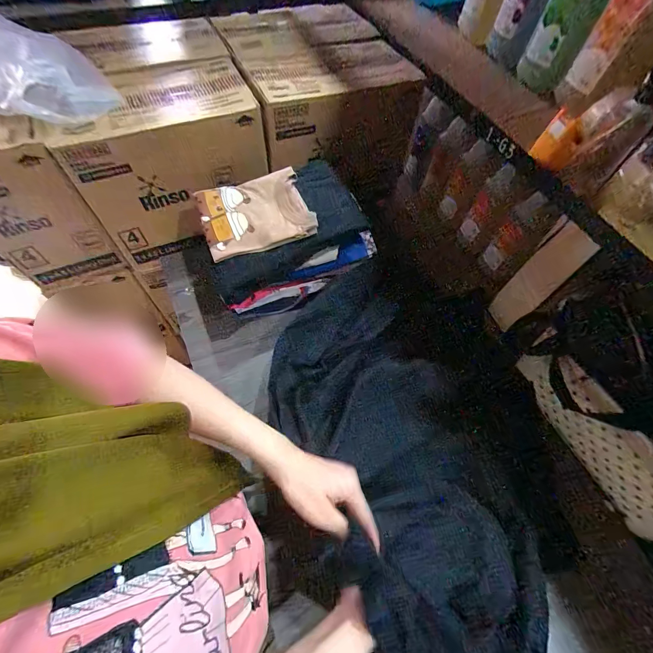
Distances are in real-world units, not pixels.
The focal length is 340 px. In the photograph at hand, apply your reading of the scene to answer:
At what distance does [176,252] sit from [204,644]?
80.5cm

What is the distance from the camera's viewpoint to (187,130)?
638 mm

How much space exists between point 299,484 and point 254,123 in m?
0.68

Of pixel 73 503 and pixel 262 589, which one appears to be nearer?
pixel 73 503

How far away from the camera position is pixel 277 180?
70.3 cm

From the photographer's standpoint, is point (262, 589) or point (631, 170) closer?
point (262, 589)

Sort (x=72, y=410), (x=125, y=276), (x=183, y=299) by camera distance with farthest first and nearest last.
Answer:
1. (x=125, y=276)
2. (x=183, y=299)
3. (x=72, y=410)

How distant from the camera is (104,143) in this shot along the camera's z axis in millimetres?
598

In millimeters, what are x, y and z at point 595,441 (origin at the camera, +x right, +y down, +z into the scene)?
(605, 257, 756)

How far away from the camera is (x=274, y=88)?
71.0cm

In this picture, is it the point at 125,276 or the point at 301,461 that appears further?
the point at 125,276

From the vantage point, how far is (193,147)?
671 mm

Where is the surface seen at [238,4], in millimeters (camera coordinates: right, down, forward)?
(-239, -871, 910)

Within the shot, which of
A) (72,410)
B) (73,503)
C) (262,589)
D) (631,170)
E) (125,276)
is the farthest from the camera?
(125,276)

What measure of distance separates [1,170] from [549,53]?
1119 mm

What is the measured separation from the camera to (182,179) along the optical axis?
71.5cm

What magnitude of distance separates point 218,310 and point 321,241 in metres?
0.27

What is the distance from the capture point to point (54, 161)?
0.60 metres

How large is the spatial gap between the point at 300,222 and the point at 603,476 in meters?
0.89

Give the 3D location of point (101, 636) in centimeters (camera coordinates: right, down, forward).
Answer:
(-13.2, 18.2, 19.7)

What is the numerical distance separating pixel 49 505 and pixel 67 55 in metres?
0.84

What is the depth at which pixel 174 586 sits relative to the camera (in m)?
0.24

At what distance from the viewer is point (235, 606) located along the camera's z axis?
0.30 metres
